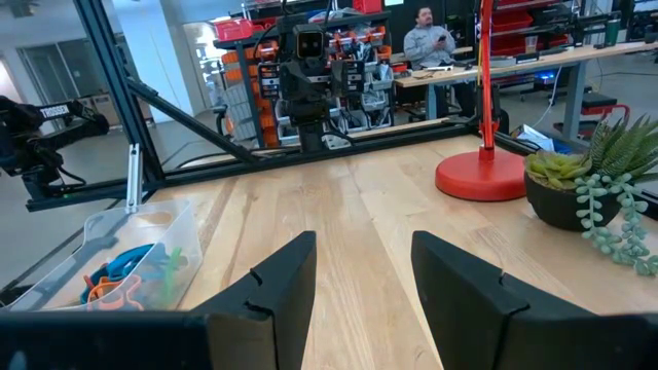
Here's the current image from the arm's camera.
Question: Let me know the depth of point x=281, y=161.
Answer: About 73.9cm.

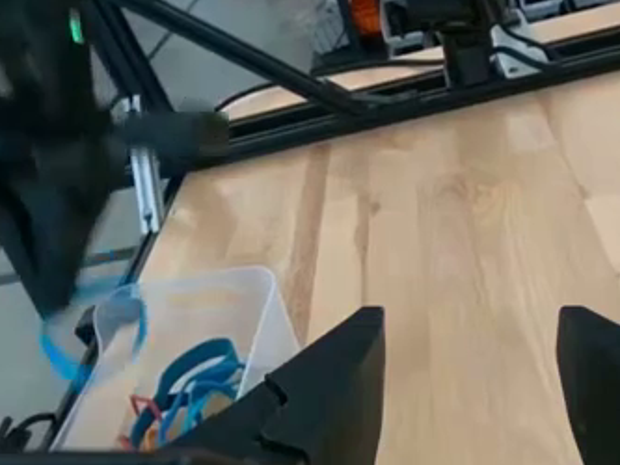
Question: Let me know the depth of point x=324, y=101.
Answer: About 68.2cm.

